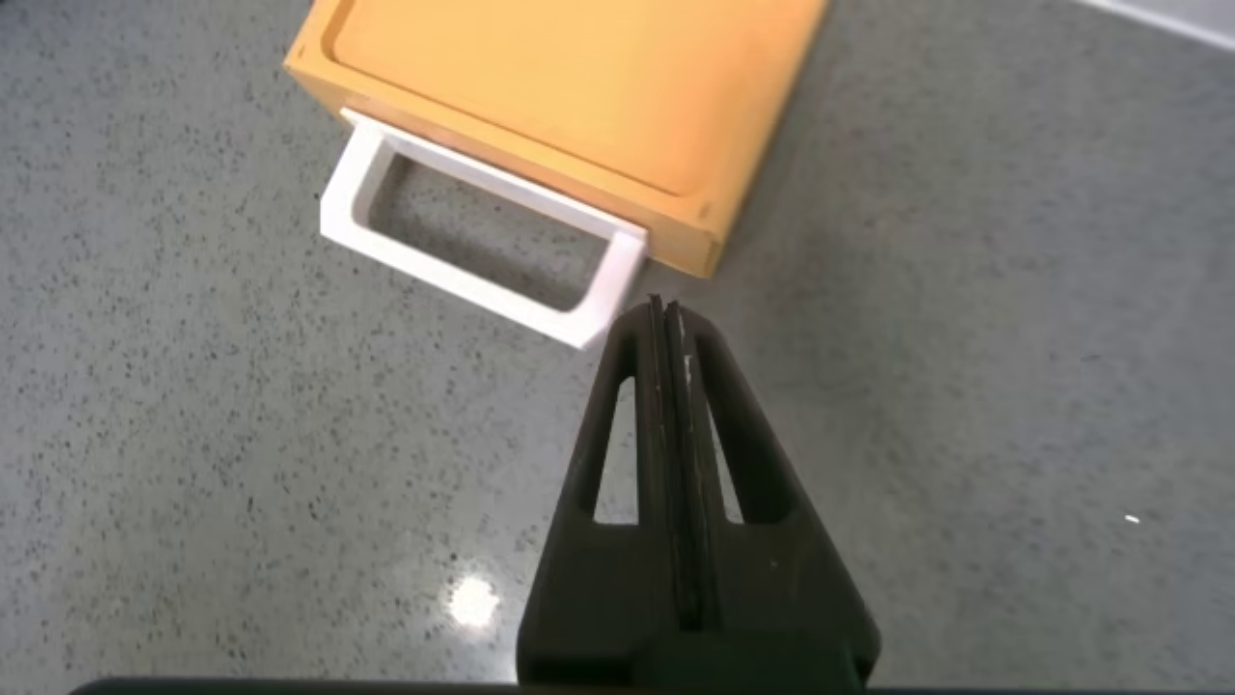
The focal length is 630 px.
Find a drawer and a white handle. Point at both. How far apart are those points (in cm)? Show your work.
Drawer: pixel (606, 99), depth ≈ 24.6 cm
White handle: pixel (379, 141), depth ≈ 28.8 cm
Offset across the image ≈ 10.5 cm
Depth offset = 28.8 - 24.6 = 4.2 cm
Total distance = sqrt(offset across the image^2 + depth offset^2) = sqrt(10.5^2 + 4.2^2) = 11.3 cm
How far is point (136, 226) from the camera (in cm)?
34.1
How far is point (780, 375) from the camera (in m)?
0.302
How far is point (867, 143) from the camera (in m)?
0.312
